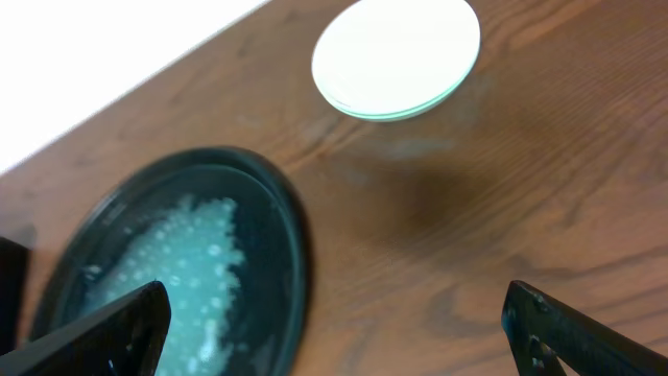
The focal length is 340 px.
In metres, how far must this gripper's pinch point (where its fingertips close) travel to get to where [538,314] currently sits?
0.05

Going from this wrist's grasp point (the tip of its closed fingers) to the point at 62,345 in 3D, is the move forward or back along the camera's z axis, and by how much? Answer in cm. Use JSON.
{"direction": "back", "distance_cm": 3.4}

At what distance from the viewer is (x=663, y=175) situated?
252 mm

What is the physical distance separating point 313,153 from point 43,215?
45.7cm

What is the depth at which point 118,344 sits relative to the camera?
0.07 metres

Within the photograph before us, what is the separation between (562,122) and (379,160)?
0.543ft

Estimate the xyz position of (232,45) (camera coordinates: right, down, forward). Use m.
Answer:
(-0.158, -0.226, 0.540)

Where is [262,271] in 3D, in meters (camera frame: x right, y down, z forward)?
(-0.068, 0.084, 0.337)

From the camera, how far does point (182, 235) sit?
0.40 m

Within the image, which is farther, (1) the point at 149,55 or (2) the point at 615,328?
(1) the point at 149,55

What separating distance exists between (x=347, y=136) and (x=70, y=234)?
0.42 metres

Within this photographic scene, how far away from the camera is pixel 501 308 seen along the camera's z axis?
0.25 meters

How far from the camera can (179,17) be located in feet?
1.74

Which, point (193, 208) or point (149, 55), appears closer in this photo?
point (193, 208)

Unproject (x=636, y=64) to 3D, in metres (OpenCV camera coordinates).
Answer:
(0.269, -0.108, 0.296)

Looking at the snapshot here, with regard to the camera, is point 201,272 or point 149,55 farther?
point 149,55

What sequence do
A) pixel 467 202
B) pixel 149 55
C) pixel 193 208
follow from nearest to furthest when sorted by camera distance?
pixel 467 202 → pixel 193 208 → pixel 149 55

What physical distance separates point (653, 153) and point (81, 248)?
60.8 cm

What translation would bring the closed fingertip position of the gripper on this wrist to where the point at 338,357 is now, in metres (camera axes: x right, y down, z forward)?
(0.007, 0.106, 0.184)

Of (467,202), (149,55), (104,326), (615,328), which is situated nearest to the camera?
(104,326)

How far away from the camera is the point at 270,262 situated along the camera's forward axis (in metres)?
0.34

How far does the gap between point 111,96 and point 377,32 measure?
47.4cm

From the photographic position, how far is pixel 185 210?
1.348 ft

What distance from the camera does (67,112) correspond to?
582 millimetres

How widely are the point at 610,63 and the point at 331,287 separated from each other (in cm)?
32.5

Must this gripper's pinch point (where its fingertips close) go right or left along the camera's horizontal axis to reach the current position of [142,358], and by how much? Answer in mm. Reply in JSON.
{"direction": "left", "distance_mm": 47}

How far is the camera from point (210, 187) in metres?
0.41
